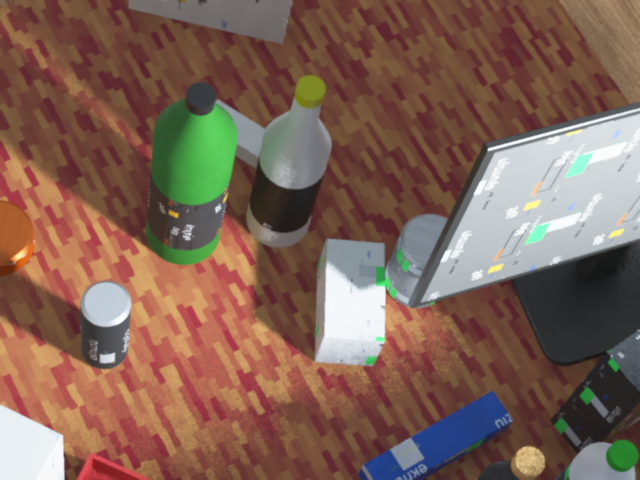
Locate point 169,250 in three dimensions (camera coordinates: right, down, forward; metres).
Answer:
(-0.174, 0.012, 1.743)

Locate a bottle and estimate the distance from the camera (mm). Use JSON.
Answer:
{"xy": [190, 176], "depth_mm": 1577}

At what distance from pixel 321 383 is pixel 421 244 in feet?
0.648

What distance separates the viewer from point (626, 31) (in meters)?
2.946

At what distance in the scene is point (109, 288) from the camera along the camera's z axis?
5.251 feet

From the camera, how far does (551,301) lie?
5.930 ft

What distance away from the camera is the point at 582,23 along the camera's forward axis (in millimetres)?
2939

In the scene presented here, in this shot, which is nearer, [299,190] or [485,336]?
[299,190]

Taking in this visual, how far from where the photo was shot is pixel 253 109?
187.8 centimetres

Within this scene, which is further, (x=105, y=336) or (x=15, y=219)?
(x=15, y=219)

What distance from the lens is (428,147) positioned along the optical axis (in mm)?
1890

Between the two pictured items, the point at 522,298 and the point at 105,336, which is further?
the point at 522,298

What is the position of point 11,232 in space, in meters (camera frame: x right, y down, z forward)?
(-0.352, -0.009, 1.721)

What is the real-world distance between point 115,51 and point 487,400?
0.637m

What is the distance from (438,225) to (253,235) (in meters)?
0.230

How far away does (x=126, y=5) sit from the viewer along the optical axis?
192.0 centimetres

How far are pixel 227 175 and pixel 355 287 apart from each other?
205mm

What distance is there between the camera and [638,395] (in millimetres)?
1550
